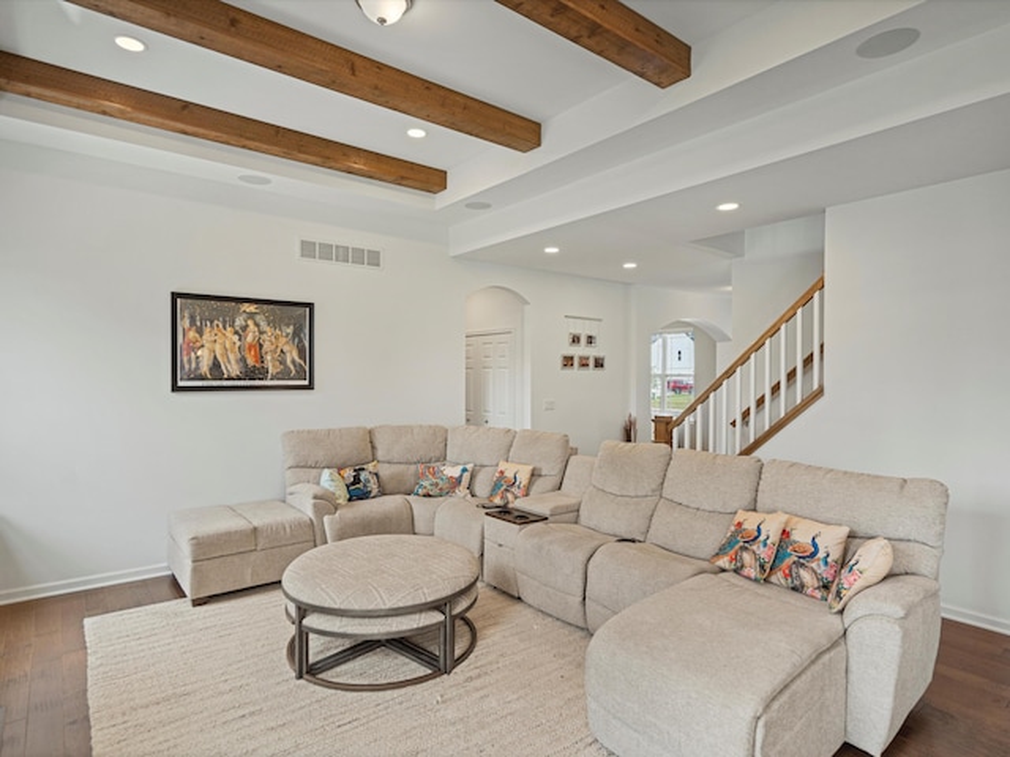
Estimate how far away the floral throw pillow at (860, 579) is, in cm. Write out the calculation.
Opposite edges: (828, 605), (891, 543)
True size ≈ 36.3 cm
Apparent size = √((891 − 828)² + (605 − 543)²) = 88 px
Focal length ≈ 560 px
Distance = focal length × true size ÷ apparent size = 560 × 36.3 ÷ 88 = 231.0 cm
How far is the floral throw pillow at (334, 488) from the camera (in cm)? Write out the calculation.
Opposite edges: (324, 468), (343, 504)
True size ≈ 32.0 cm
Apparent size = √((343 − 324)² + (504 − 468)²) = 41 px
Distance = focal length × true size ÷ apparent size = 560 × 32.0 ÷ 41 = 437.1 cm
